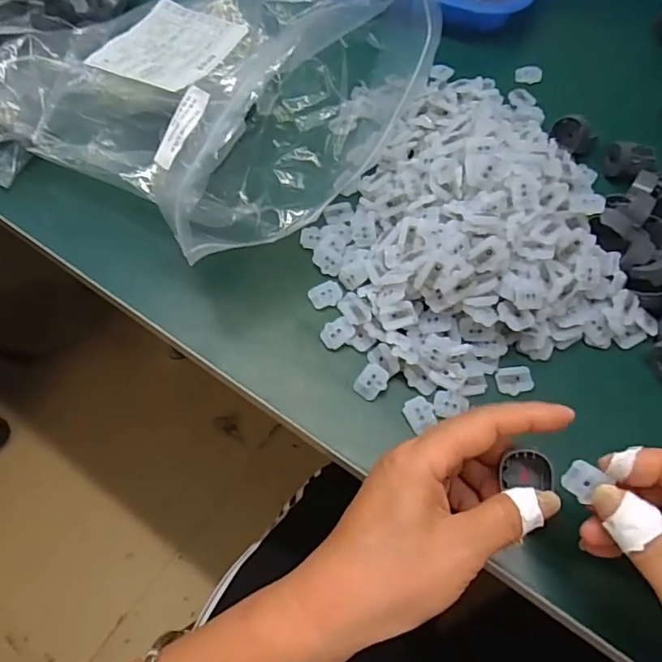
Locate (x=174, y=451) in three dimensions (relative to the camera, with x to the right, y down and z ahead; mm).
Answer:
(-300, 232, 1016)

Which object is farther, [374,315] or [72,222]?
[72,222]

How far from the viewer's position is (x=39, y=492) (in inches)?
38.45

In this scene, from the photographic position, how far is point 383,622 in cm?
21.6

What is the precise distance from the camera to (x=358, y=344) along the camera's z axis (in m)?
0.35

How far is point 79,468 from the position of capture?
99.9cm

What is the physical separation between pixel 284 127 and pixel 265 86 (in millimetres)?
53

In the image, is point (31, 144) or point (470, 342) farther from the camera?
point (31, 144)

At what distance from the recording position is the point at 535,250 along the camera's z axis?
0.33 meters

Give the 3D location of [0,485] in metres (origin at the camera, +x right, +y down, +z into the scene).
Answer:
(-0.624, 0.292, 0.998)

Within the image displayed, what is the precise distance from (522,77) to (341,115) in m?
0.17

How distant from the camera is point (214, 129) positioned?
30.3 centimetres

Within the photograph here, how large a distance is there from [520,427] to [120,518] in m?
0.92

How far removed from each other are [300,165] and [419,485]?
287 millimetres

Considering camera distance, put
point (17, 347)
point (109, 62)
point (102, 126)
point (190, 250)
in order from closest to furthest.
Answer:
point (190, 250) → point (109, 62) → point (102, 126) → point (17, 347)

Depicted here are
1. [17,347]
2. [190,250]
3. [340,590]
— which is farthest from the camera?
[17,347]

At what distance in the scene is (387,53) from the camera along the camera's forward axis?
42.8 centimetres

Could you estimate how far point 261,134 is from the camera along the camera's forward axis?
0.44 meters

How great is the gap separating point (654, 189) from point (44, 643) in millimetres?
1096

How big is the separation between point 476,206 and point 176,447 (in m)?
0.84

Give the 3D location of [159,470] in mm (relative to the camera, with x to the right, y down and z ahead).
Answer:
(-325, 265, 1002)

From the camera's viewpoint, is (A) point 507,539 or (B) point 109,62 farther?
(B) point 109,62

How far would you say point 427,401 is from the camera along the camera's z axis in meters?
0.33
